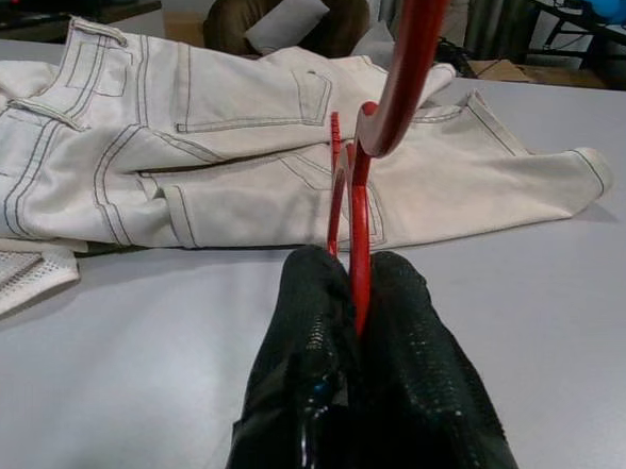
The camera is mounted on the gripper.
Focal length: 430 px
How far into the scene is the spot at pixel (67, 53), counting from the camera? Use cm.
42.6 centimeters
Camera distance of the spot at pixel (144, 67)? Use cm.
42.0 centimeters
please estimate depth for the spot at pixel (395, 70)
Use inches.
2.4 inches
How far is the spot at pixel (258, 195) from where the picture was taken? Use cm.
28.3 centimeters
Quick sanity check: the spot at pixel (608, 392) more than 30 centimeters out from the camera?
no
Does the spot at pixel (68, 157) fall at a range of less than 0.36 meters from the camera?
yes
